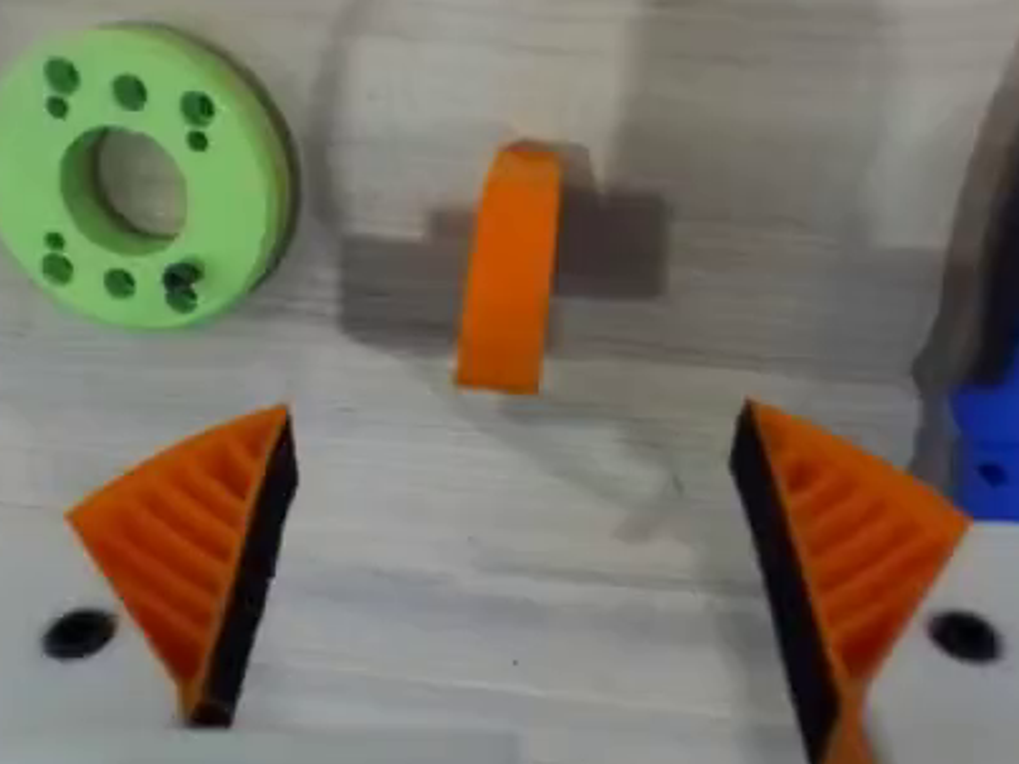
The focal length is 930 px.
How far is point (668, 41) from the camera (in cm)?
26.1
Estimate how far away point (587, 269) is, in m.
0.29
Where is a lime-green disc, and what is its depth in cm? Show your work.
Position in the image: (125, 77)
Endpoints: (111, 29), (161, 328)
Size in the image = √((161 - 111)² + (328 - 29)²) = 303 px
Real size ≈ 8.6 cm
Distance from the camera = focal length × real size / size in the image = 930 × 8.6 / 303 = 26.4 cm
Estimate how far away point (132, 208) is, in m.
0.29
